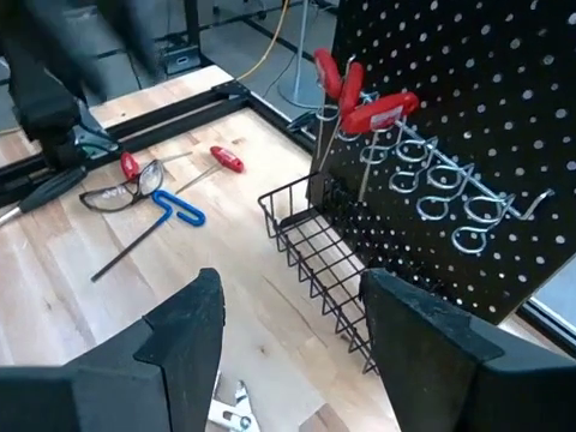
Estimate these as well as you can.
Query: Could you tell me how far apart the spot at pixel <124, 23> and the spot at pixel <216, 181> really are? Answer in centimetres. Roughly is fine. Say it as you would aloud.
Result: forty-three centimetres
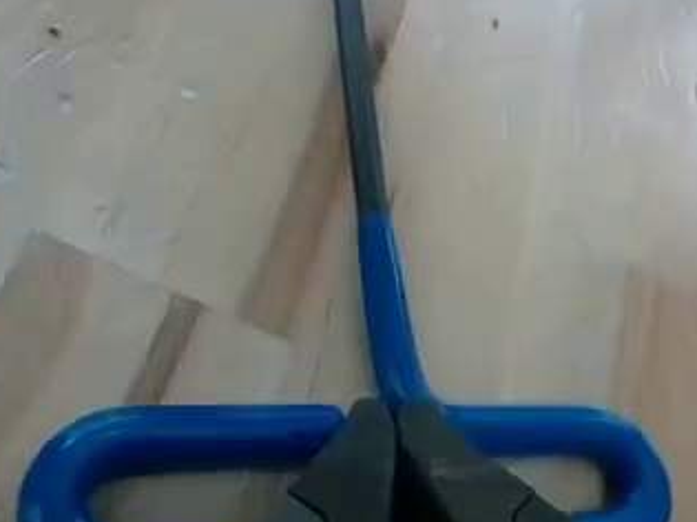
Query: Could you tell me how far apart the spot at pixel <341, 405> and the spot at pixel <200, 224> really are? Answer in centimetres. Roughly is fine. Say it as you would aloud.
Result: four centimetres
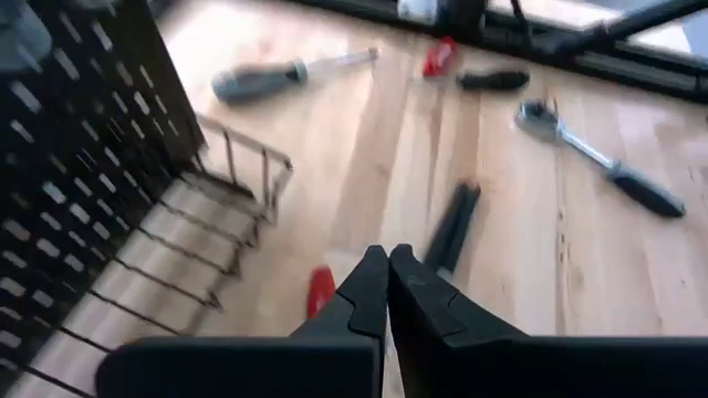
Query: Could you tell me how far apart the spot at pixel <474, 240> and the red handle at pixel <321, 290> really are? Answer in centimetres. Roughly is fine. Say it as you would aloud.
Result: fifteen centimetres
